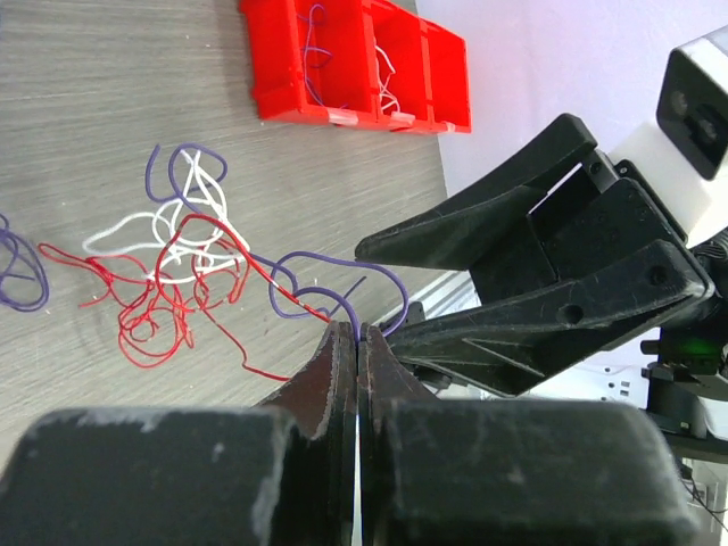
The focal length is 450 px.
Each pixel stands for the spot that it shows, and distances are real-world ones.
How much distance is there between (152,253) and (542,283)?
0.336 m

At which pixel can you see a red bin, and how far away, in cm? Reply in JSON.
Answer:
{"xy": [341, 68], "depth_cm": 52.9}

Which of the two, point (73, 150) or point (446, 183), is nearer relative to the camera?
point (73, 150)

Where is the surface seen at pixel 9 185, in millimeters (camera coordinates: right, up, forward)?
(-260, 65, 323)

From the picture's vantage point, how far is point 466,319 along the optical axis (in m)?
0.190

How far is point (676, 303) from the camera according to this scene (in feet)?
0.550

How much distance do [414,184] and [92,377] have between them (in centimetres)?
52.2

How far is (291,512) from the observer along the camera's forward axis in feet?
0.140

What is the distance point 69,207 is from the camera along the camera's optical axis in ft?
1.157

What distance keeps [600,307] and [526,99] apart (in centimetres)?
63.3

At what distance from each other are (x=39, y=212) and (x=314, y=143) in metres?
0.308

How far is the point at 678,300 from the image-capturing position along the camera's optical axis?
16.7cm

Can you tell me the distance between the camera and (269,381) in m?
0.506

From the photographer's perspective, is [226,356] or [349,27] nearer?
[226,356]

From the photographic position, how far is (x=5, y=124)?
32.1 centimetres

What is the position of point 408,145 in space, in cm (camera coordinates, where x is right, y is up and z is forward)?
(7.0, 20.7, 70.9)

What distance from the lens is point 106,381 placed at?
14.78 inches
